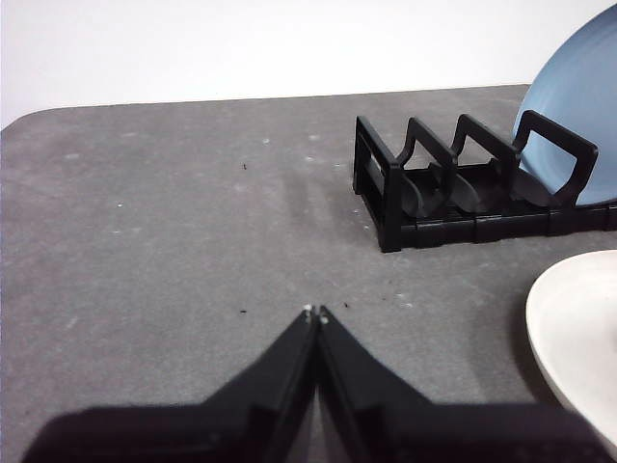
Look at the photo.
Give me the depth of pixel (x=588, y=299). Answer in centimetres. Approx. 29.9cm.
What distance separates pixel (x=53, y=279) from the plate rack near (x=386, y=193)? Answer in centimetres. Approx. 26.3cm.
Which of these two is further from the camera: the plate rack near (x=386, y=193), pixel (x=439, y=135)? Pixel (x=439, y=135).
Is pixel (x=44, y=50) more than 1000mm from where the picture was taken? No.
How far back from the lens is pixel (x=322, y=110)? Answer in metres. Approx. 0.685m.
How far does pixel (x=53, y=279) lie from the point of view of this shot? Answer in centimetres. Approx. 33.6cm.
